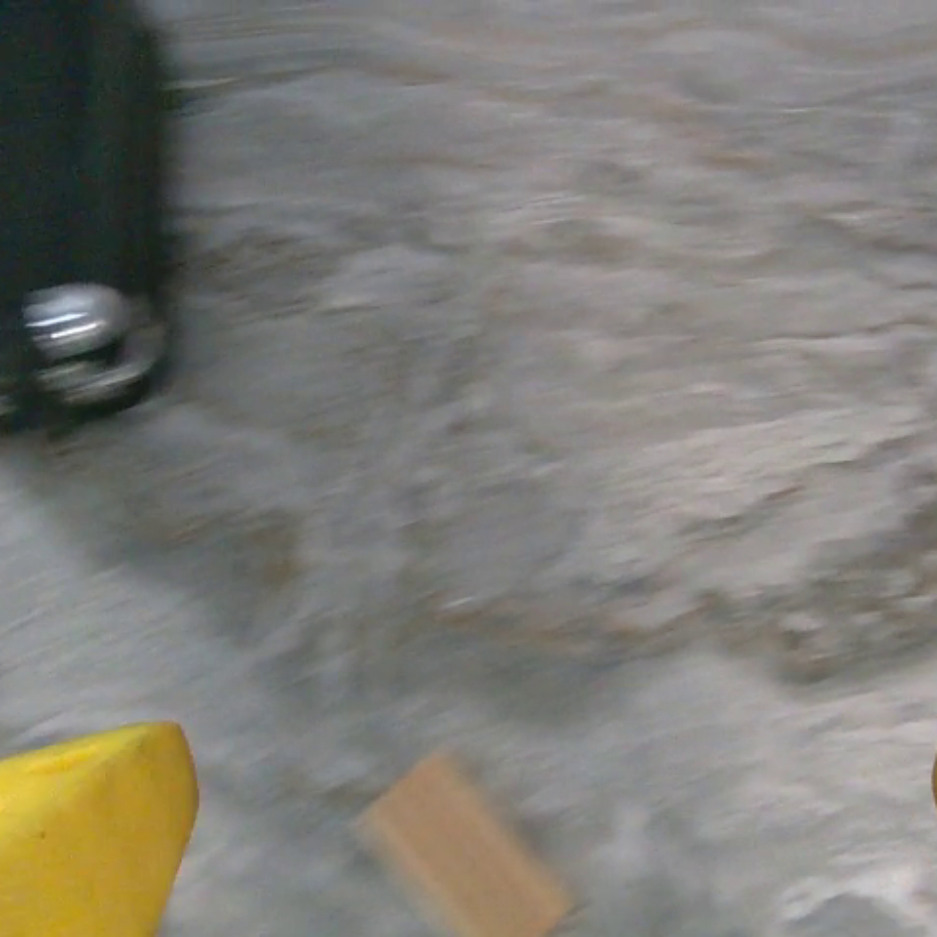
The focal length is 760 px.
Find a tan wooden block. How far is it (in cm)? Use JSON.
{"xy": [457, 848], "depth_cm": 22.1}
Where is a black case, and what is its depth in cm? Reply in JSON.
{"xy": [40, 198], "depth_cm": 24.6}
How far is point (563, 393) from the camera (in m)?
0.298
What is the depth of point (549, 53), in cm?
37.4
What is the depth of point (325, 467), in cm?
28.3
